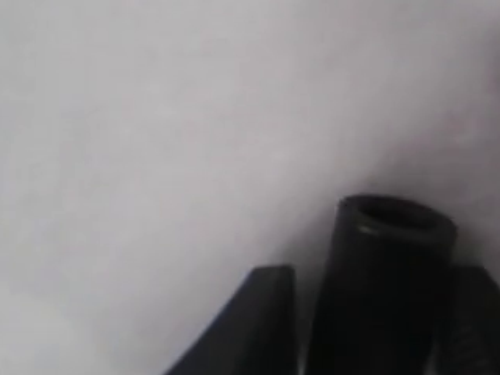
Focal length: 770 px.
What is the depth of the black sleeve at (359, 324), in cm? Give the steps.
Real size ≈ 1.7 cm
Opposite edges: (315, 314), (432, 341)
Size in the image = √((432 − 315)² + (341 − 314)²) = 120 px
Depth = focal length × real size ÷ size in the image = 770 × 1.7 ÷ 120 = 10.9 cm
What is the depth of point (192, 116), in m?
0.120
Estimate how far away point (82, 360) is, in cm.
12.9
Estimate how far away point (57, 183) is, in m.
0.124
